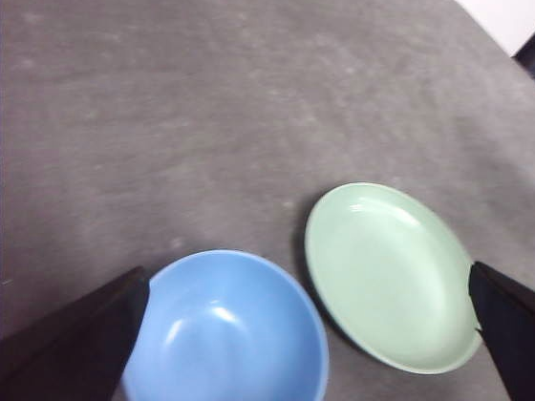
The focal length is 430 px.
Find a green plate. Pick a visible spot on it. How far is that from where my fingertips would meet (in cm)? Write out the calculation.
Where the fingertips would meet: at (314, 276), depth: about 12.3 cm
Green plate: at (390, 266), depth: about 45.0 cm
Forward = object depth - fingertip depth = 45.0 - 12.3 = 32.7 cm
Right of the fingertips: about 8.1 cm
Down from the fingertips: about 6.9 cm
Straight-line distance = sqrt(forward^2 + right^2 + down^2) = sqrt(32.7^2 + 8.1^2 + 6.9^2) = 34.4 cm
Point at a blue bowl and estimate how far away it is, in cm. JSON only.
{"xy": [232, 331], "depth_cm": 34.0}
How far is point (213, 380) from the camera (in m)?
0.314
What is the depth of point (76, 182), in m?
0.364
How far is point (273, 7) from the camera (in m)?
0.686
